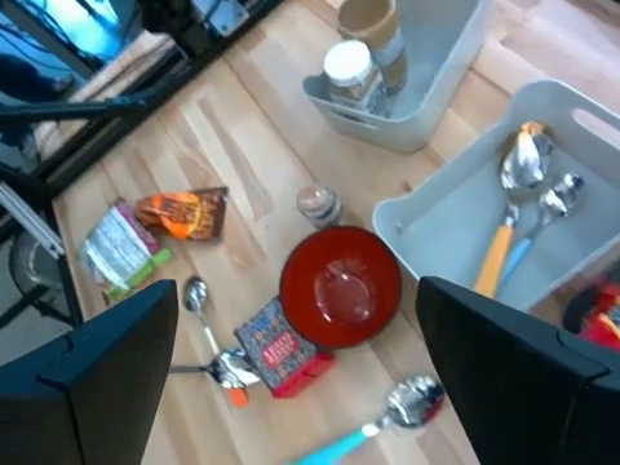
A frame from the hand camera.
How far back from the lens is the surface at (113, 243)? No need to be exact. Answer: 20 inches.
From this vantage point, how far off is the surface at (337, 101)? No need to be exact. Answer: 17 inches.
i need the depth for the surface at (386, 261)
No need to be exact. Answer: 15 inches.
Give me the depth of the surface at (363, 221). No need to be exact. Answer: 19 inches.
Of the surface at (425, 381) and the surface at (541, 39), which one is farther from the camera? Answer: The surface at (541, 39).
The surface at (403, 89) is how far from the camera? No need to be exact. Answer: 20 inches.
